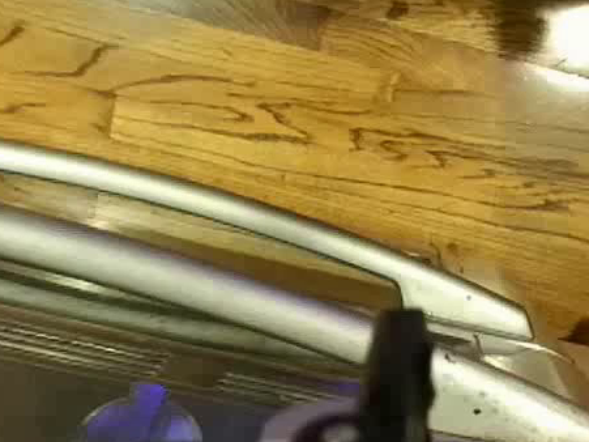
The depth of the surface at (345, 56) is 130cm.
The surface at (491, 187) lies at a distance from the surface at (254, 54) of about 36cm.
The surface at (564, 311) sits 129cm from the camera.
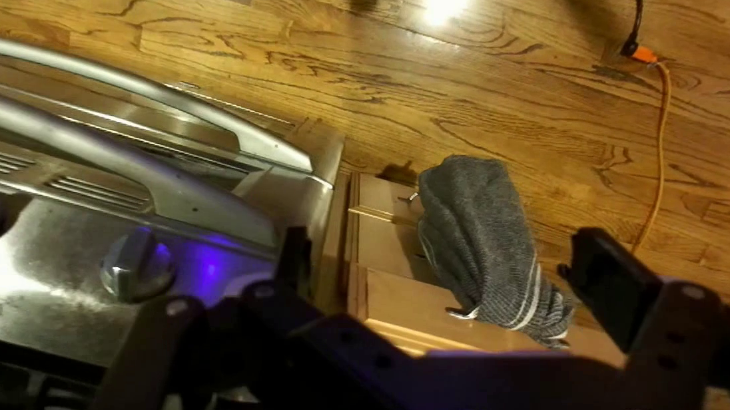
The depth of the surface at (451, 289) is 55cm.
The surface at (283, 45) lies at a distance from the surface at (702, 331) of about 118cm.
The surface at (309, 32) sits 117cm from the camera.
